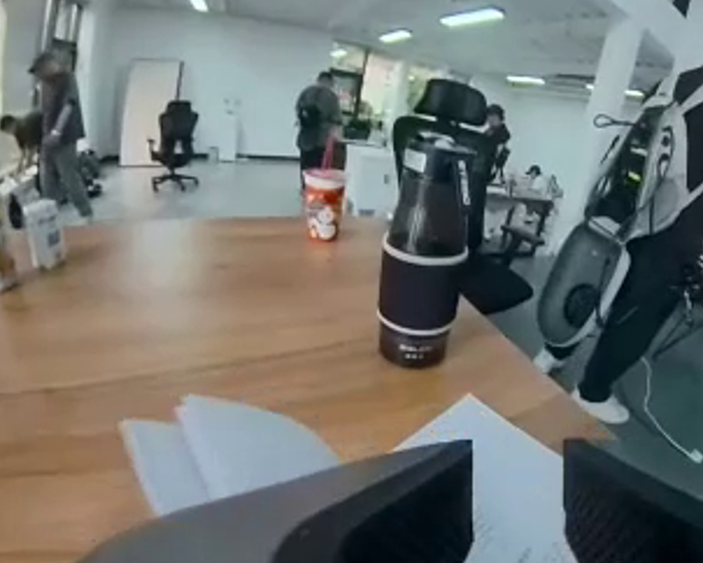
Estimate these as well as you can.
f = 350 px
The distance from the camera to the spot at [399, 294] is 37 centimetres.
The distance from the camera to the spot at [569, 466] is 8 centimetres.
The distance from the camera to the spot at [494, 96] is 476 centimetres.
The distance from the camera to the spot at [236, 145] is 657 centimetres.
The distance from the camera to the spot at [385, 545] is 6 centimetres.
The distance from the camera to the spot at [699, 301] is 194 centimetres.
